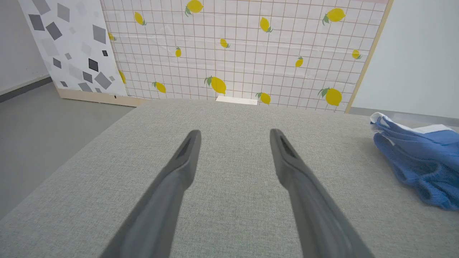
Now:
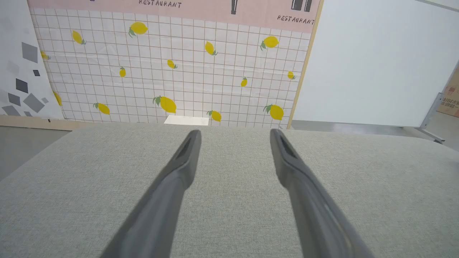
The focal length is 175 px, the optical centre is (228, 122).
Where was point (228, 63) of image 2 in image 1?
[283, 41]
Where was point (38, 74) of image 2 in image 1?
[106, 54]
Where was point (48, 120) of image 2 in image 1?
[115, 96]
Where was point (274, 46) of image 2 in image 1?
[338, 20]
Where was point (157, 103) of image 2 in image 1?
[208, 83]
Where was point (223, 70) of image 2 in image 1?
[277, 49]
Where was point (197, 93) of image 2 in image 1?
[248, 74]
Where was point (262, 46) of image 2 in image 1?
[325, 20]
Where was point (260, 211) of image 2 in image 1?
[339, 198]
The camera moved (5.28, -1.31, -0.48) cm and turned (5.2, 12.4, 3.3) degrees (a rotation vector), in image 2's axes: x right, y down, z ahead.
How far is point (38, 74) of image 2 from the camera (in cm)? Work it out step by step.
Same point in image 1: (106, 54)
Lens distortion: too large to triangulate
Depth by eye ≈ 82.1 cm
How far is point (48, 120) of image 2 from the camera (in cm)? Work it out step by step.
Same point in image 1: (115, 96)
Lens distortion: too large to triangulate
Depth by eye ≈ 95.4 cm
